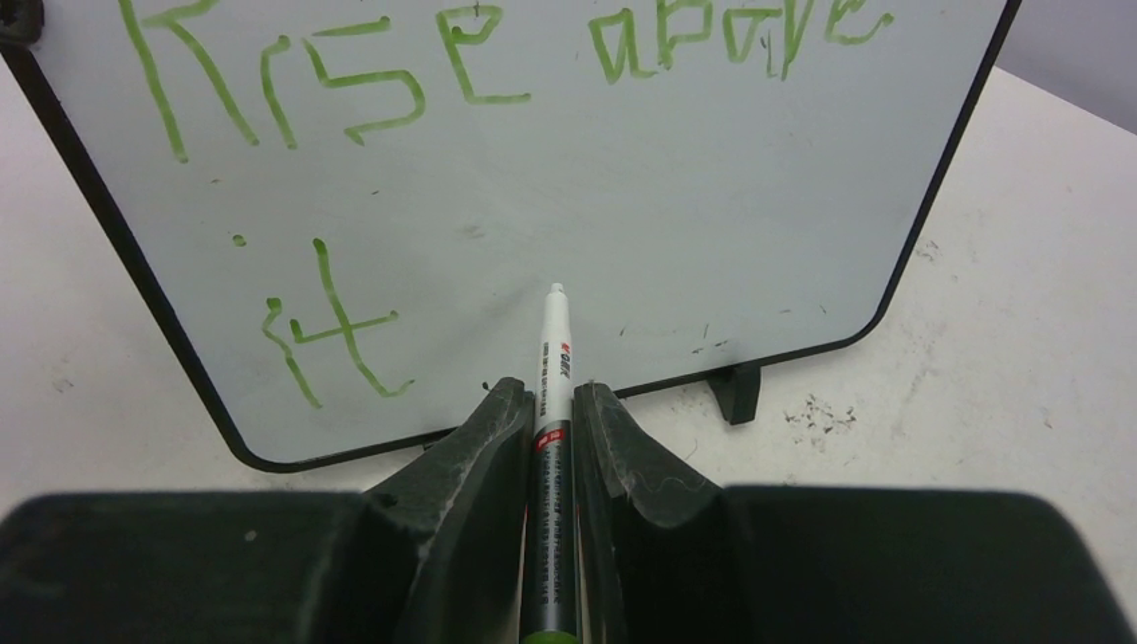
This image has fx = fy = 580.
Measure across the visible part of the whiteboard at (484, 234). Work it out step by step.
Real size ≈ 29.1 cm
Endpoints: (111, 234), (913, 234)
Apparent size = 913 - 111 = 802 px
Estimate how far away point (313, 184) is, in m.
0.17
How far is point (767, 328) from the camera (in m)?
0.27
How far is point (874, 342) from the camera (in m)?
0.32
